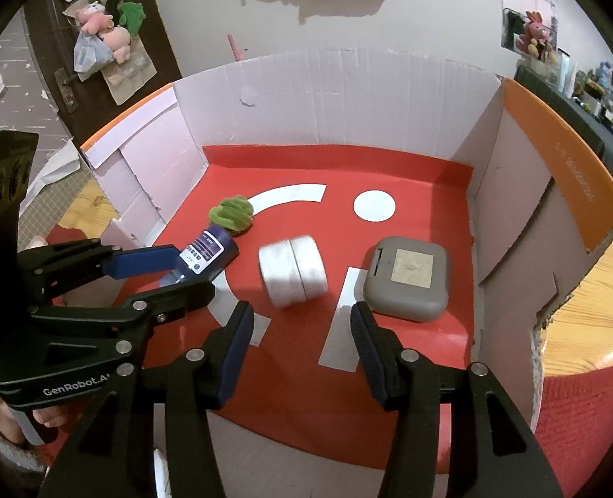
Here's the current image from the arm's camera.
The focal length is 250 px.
[request] i need the depth for the surface at (160,269)
Measure in inches.
[reply] approx. 5.7 inches
[request] Is the distance from the camera to the grey case at (407,279) smaller than the distance from the camera to the surface at (372,107)? (Y/N)
[reply] Y
[request] Compute the depth of the surface at (376,446) in camera coordinates. Measure in inches.
[reply] approx. 3.4 inches
[request] From this vantage point, how far off is the surface at (414,316) (inches)?
[reply] approx. 4.7 inches
[request] What depth would a depth sensor at the camera report for the surface at (347,210) (inches)?
[reply] approx. 7.2 inches
[request] What is the depth value of the surface at (171,300) (inches)?
[reply] approx. 4.4 inches
